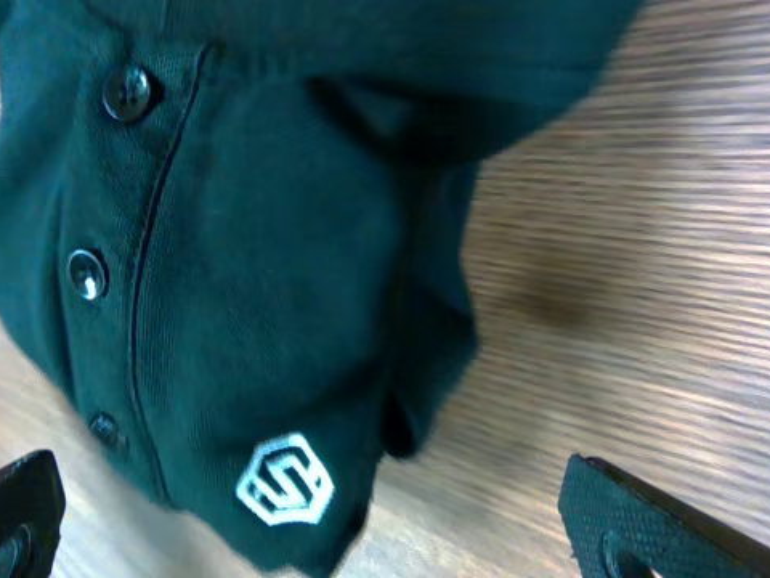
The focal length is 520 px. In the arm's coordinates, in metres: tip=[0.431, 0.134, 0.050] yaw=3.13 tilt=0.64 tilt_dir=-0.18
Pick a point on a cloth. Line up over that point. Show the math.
Cloth: at (259, 355)
Where the gripper would land: (384, 423)
Gap right in the picture ≈ -0.019 m
Gap up in the picture ≈ 0.018 m
Picture right, in the arm's axes = (cos(yaw), sin(yaw)) = (cos(3.13), sin(3.13)) = (-1.000, 0.012)
Picture up, in the arm's axes = (-sin(yaw), cos(yaw)) = (-0.012, -1.000)
Move = gap right · picture right + gap up · picture up = -0.019 · (-1.000, 0.012) + 0.018 · (-0.012, -1.000) = (0.019, -0.018) m
New position = tip + move = (0.431, 0.134) + (0.019, -0.018) = (0.450, 0.116) m
Length of the move = √(0.019² + (-0.018)²) = 0.026 m
Already lined up (within 0.02 m)? 0.026 ≥ 0.02, so no
